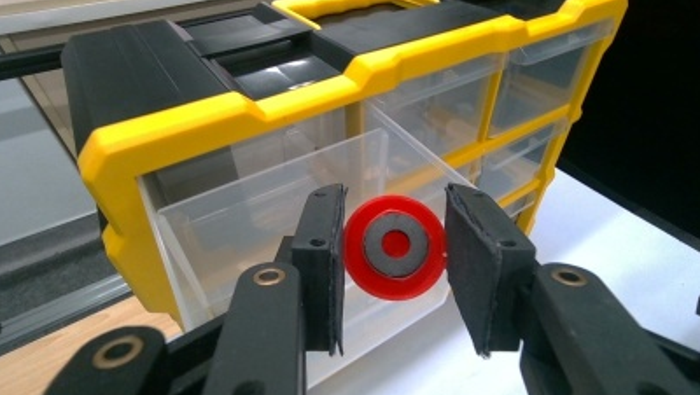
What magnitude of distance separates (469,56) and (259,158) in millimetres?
145

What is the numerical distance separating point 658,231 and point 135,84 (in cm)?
63.5

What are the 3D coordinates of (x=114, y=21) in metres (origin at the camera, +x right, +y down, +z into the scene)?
(-0.695, -0.519, 1.118)

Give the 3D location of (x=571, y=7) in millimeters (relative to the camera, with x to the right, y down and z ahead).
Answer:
(164, -140, 275)

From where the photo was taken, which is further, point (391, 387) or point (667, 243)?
point (667, 243)

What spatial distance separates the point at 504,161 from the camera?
0.34m

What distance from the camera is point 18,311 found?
1.19m

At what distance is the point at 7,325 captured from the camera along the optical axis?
3.810 feet

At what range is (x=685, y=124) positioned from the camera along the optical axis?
2.631ft

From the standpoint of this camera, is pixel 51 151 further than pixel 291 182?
Yes

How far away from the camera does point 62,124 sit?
1218mm

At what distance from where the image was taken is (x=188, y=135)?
0.16 m

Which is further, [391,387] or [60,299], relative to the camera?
[60,299]

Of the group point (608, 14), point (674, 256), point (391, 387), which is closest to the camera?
point (608, 14)

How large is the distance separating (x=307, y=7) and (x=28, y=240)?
1.61 metres

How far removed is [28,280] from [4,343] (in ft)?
0.75

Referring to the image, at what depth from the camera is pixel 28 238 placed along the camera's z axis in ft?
4.59

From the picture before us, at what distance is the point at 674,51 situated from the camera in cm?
77.4

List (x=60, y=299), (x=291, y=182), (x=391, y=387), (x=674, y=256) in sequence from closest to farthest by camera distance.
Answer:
(x=291, y=182) < (x=391, y=387) < (x=674, y=256) < (x=60, y=299)

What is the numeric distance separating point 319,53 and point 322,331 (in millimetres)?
189

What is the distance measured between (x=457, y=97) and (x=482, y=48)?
0.04 m

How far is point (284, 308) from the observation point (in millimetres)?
61

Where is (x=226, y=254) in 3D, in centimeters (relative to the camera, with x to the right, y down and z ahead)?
(-5.9, 2.7, 18.4)
